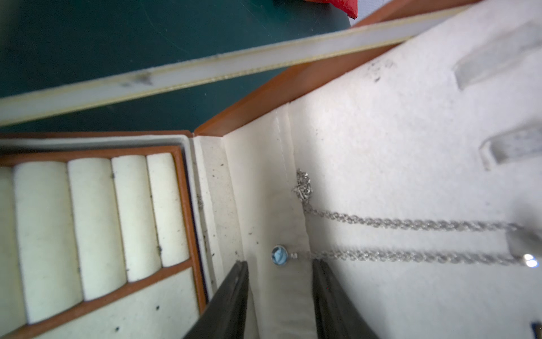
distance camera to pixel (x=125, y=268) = 9.0 cm
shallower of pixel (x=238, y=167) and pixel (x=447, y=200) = pixel (x=447, y=200)
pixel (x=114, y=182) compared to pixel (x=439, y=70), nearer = pixel (x=439, y=70)
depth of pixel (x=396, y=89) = 7.3 cm
